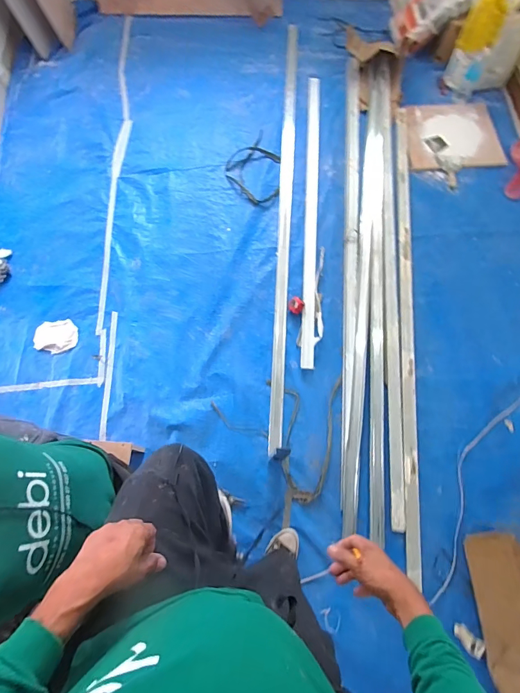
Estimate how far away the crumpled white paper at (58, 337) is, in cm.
152.8
